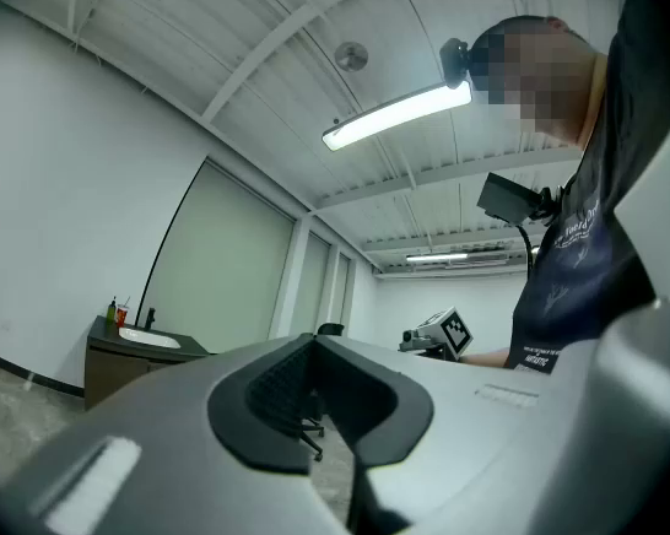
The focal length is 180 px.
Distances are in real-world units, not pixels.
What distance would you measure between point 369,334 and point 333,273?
204.7cm

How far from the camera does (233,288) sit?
1845 millimetres

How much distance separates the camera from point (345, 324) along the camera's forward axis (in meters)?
3.592

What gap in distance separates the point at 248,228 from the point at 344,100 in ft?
5.515

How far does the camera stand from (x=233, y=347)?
1.814 metres

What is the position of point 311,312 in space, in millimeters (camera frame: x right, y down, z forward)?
(-376, 726, 2951)

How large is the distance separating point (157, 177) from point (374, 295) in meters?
4.612

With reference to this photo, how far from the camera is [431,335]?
0.274 meters

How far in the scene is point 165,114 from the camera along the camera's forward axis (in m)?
0.950

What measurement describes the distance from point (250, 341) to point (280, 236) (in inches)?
55.68

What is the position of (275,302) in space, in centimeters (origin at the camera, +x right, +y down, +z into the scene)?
(-76.8, 46.9, 233.8)

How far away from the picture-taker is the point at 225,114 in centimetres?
129.6

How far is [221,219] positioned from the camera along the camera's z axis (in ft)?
5.621

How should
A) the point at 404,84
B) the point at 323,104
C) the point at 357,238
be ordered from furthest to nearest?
the point at 357,238 > the point at 323,104 > the point at 404,84

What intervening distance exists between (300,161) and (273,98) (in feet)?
2.616

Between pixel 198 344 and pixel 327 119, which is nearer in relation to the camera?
pixel 198 344

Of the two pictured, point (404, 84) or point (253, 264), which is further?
point (253, 264)

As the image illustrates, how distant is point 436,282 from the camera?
3973mm

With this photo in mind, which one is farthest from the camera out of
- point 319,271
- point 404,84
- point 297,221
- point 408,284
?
point 408,284

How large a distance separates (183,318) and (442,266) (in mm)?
4521

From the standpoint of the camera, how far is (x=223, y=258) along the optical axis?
5.739ft

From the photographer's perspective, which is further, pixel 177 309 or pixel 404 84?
pixel 177 309

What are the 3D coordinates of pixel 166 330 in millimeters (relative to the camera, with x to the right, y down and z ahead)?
(-1471, 616, 1239)
